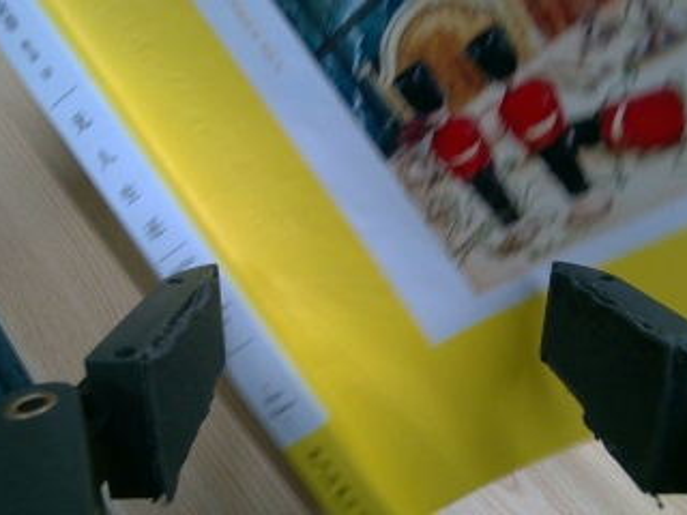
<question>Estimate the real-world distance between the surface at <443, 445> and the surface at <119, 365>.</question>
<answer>9.8 cm.</answer>
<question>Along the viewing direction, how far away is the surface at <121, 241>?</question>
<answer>20.1 cm.</answer>
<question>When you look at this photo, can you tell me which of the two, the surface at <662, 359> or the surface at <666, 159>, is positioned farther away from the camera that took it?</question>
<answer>The surface at <666, 159>.</answer>
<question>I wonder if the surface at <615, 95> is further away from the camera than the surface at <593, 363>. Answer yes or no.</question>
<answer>Yes.</answer>
